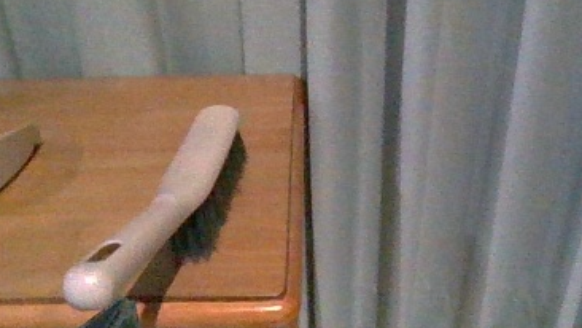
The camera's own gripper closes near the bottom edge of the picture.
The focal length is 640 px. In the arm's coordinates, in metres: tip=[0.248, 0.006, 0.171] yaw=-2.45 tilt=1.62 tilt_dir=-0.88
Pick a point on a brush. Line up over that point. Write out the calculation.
Brush: pixel (158, 209)
Where the gripper would land: below the image
Gap right in the image ≈ -0.125 m
Gap up in the image ≈ 0.257 m
Image right, in the arm's axes = (cos(yaw), sin(yaw)) = (cos(-2.45), sin(-2.45)) = (-0.770, -0.638)
Image up, in the arm's axes = (-sin(yaw), cos(yaw)) = (0.638, -0.770)
Move = gap right · image right + gap up · image up = -0.125 · (-0.770, -0.638) + 0.257 · (0.638, -0.770) = (0.260, -0.118) m
Goal = tip + move = (0.248, 0.006) + (0.260, -0.118) = (0.508, -0.112) m
Length of the move = √(0.260² + (-0.118)²) = 0.286 m
Lined up before moving (within 0.02 m)? 0.286 ≥ 0.02, so no
